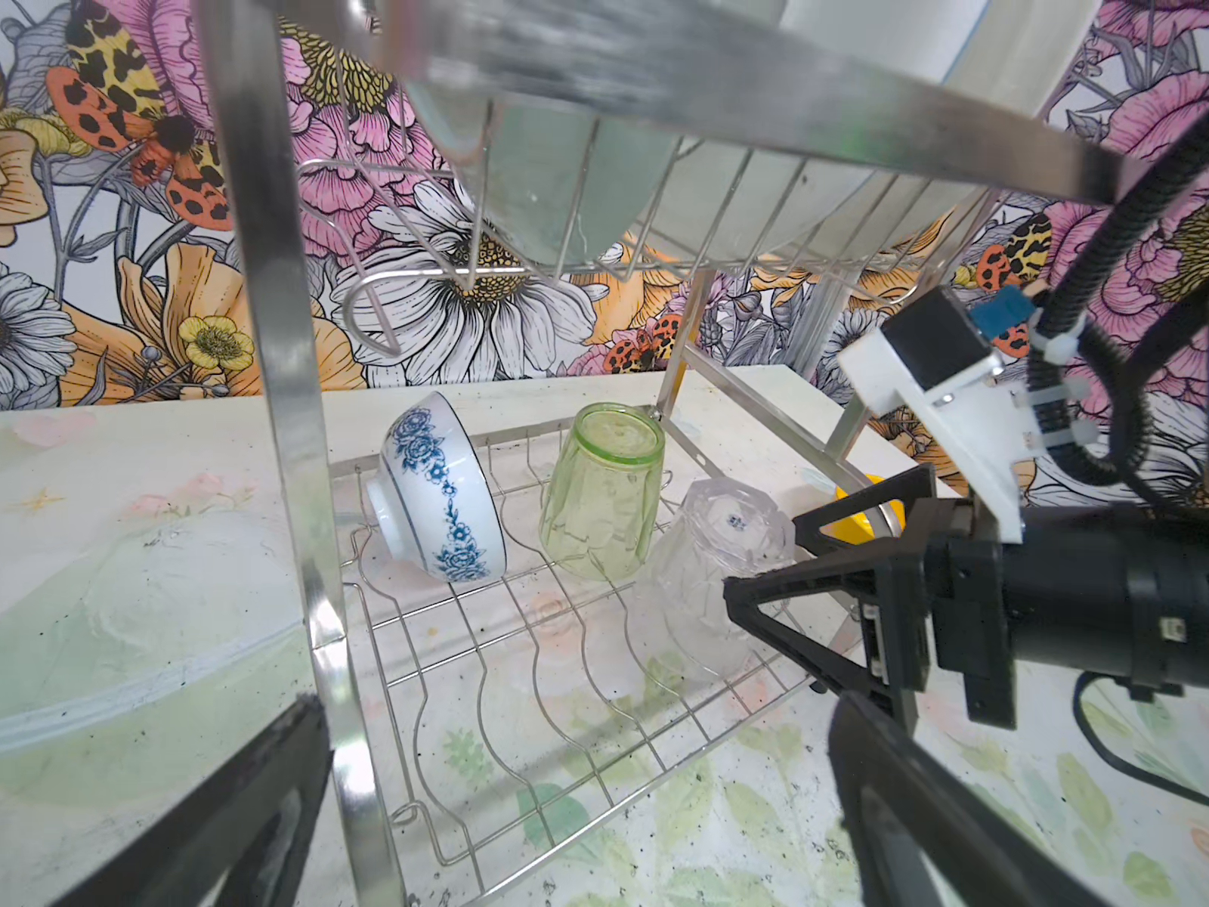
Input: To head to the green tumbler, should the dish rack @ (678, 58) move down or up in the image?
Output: down
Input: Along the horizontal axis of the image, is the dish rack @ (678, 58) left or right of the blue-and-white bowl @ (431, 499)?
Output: right
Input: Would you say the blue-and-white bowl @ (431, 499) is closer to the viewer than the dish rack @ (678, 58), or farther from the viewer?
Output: farther
